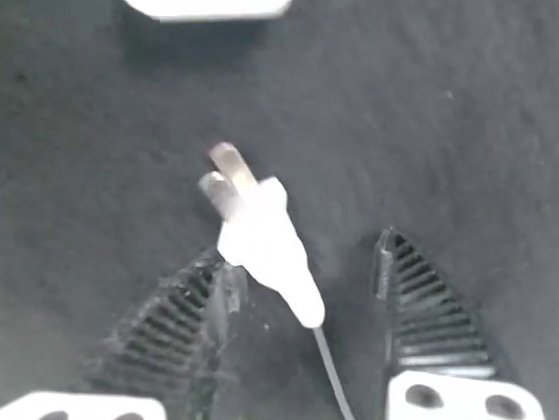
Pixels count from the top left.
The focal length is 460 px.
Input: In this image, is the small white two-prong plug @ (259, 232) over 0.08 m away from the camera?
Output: yes
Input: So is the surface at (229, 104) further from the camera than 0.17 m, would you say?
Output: no
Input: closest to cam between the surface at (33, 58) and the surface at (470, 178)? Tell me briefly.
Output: The surface at (33, 58) is closest.
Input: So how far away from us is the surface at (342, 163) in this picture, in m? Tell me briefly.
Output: Its depth is about 0.117 m.
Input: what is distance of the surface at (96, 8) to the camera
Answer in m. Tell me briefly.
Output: The depth is 0.098 m.
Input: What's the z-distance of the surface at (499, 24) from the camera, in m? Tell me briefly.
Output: About 0.106 m.
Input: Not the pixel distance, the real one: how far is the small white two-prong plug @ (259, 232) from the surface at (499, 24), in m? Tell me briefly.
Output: About 0.075 m apart.
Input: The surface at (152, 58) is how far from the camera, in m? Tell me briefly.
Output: 0.103 m, roughly.
